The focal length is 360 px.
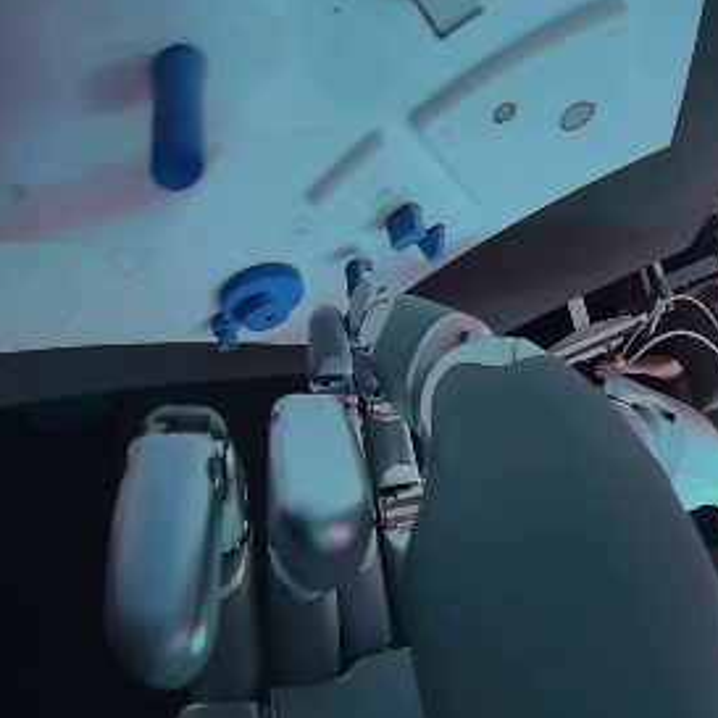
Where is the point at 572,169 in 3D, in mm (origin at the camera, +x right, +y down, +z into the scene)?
(151, -122, 224)

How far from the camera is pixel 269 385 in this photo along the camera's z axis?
1.643 ft

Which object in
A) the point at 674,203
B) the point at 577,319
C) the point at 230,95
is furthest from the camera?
the point at 577,319

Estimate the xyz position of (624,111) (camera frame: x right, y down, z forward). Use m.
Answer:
(0.158, -0.139, 0.169)

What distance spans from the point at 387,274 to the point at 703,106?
286 millimetres

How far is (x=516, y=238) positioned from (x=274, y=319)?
0.770 ft

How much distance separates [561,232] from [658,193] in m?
0.121

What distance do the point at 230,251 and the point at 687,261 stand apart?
4.668ft

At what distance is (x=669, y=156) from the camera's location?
0.717ft

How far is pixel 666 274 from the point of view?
0.941 m

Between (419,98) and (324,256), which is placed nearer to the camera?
(419,98)

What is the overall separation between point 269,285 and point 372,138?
4.33 inches

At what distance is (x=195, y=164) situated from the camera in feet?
0.314

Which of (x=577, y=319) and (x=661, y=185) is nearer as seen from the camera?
(x=661, y=185)

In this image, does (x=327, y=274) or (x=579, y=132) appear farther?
(x=327, y=274)

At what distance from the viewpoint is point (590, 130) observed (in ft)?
0.601

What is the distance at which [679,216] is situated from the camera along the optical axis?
33.8cm

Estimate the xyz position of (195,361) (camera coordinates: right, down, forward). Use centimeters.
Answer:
(-17.3, -0.2, 36.6)

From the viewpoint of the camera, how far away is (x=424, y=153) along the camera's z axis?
18.9 cm

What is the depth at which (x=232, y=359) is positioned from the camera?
1.308ft

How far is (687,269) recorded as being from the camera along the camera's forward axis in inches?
35.23

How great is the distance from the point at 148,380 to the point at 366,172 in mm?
287

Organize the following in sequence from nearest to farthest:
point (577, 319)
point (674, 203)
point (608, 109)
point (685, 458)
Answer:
point (608, 109) → point (685, 458) → point (674, 203) → point (577, 319)
